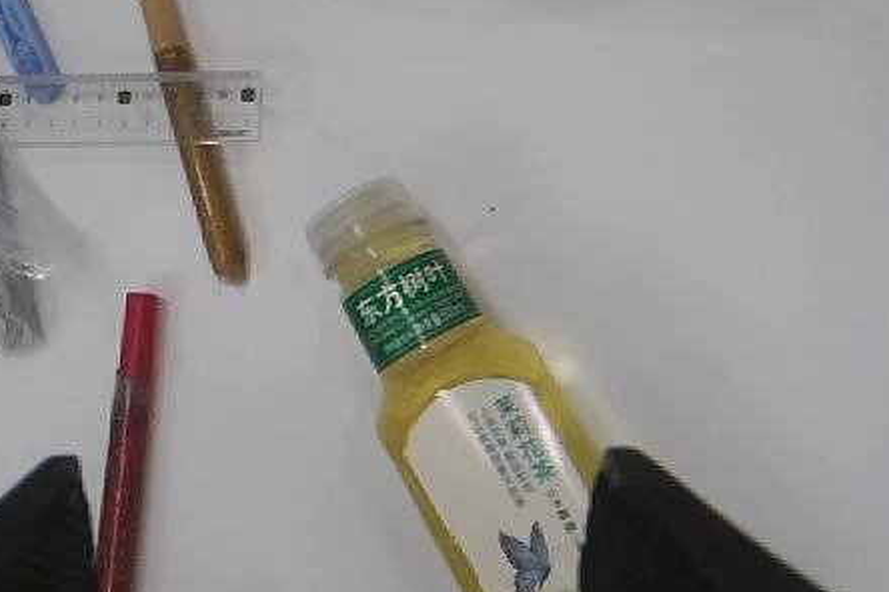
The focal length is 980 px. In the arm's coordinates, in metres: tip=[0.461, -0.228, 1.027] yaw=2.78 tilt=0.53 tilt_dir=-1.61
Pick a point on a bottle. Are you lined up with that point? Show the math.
Bottle: pixel (495, 457)
Where the gripper would land: (430, 399)
Error right in the image ~ 0.020 m
Error up in the image ~ -0.017 m
Image right, in the arm's axes = (cos(yaw), sin(yaw)) = (cos(2.78), sin(2.78)) = (-0.935, 0.354)
Image up, in the arm's axes = (-sin(yaw), cos(yaw)) = (-0.354, -0.935)
Move = error right * image right + error up * image up = 0.020 * (-0.935, 0.354) + (-0.017) * (-0.354, -0.935) = (-0.013, 0.023) m
New position = tip + move = (0.461, -0.228) + (-0.013, 0.023) = (0.448, -0.205) m
Length of the move = sqrt((-0.013)**2 + 0.023**2) = 0.026 m
Lined up (within 0.02 m)? 0.026 >= 0.02, so no
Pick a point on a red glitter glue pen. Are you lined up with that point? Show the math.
Red glitter glue pen: pixel (131, 411)
Where the gripper would land: (430, 399)
Error right in the image ~ -0.116 m
Error up in the image ~ -0.007 m
Image right, in the arm's axes = (cos(yaw), sin(yaw)) = (cos(2.78), sin(2.78)) = (-0.935, 0.354)
Image up, in the arm's axes = (-sin(yaw), cos(yaw)) = (-0.354, -0.935)
Move = error right * image right + error up * image up = -0.116 * (-0.935, 0.354) + (-0.007) * (-0.354, -0.935) = (0.111, -0.035) m
New position = tip + move = (0.461, -0.228) + (0.111, -0.035) = (0.572, -0.263) m
Length of the move = sqrt(0.111**2 + (-0.035)**2) = 0.116 m
Lined up (within 0.02 m)? 0.116 >= 0.02, so no
